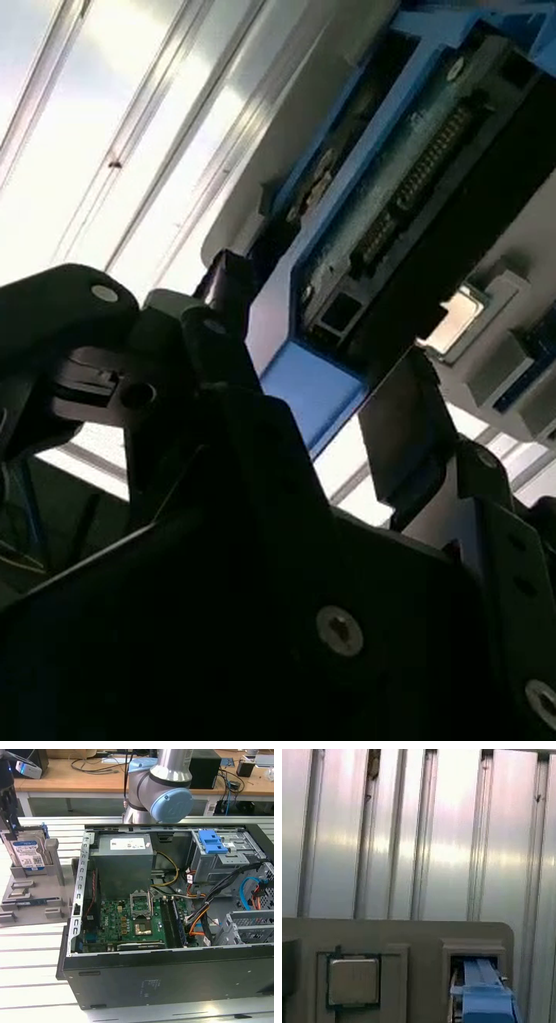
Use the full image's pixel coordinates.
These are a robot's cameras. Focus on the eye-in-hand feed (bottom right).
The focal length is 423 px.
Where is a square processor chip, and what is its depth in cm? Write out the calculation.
Position in the image: (353, 983)
Opposite edges: (328, 981), (378, 981)
Apparent size = 378 − 328 = 50 px
Actual size ≈ 3.2 cm
Distance from the camera = focal length × actual size / apparent size = 423 × 3.2 / 50 = 27.1 cm
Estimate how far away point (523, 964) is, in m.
0.30
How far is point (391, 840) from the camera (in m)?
0.30
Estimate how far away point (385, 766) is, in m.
0.30
